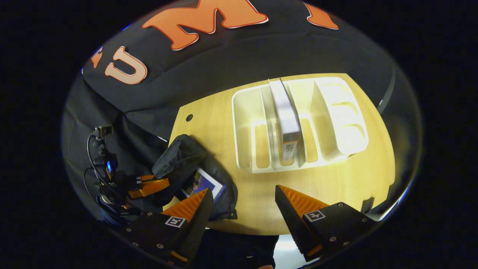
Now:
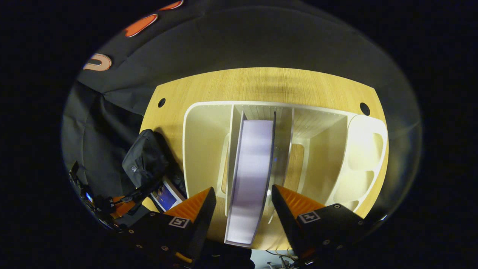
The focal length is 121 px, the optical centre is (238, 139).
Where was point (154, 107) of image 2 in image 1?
[182, 122]
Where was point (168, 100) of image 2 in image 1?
[196, 114]
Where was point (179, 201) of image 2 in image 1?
[218, 185]
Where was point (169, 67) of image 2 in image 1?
[196, 86]
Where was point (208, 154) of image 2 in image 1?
[244, 131]
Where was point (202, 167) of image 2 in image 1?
[242, 139]
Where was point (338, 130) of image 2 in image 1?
[315, 91]
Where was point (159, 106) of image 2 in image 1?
[187, 120]
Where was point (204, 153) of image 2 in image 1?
[242, 129]
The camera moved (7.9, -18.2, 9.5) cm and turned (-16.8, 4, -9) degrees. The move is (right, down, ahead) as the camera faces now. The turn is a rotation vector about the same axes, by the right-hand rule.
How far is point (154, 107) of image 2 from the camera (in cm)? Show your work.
Same point in image 1: (182, 122)
Lens distortion: too large to triangulate
Depth ≈ 50.5 cm
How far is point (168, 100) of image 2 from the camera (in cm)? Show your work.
Same point in image 1: (196, 114)
Lens distortion: too large to triangulate
Depth ≈ 47.4 cm
